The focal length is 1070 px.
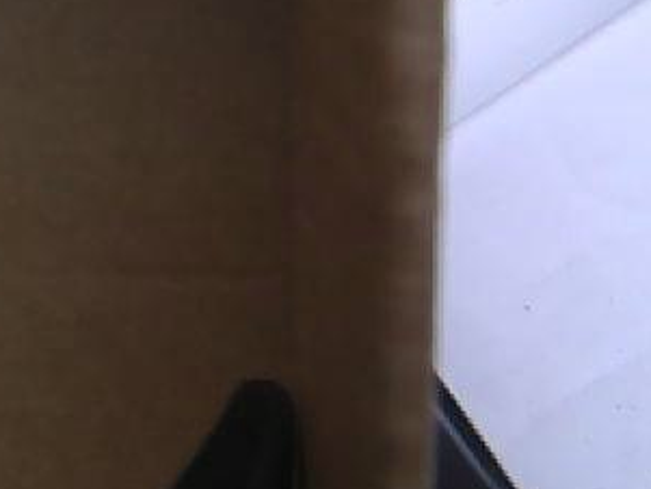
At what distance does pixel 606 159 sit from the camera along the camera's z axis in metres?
0.26

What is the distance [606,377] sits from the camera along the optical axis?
0.26 m

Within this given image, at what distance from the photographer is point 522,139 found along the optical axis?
258 millimetres

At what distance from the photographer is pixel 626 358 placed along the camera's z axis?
10.37 inches

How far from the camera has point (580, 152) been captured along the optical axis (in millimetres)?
259

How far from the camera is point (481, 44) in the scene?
25.9 cm

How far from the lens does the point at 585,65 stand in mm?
259

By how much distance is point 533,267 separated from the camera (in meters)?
0.26
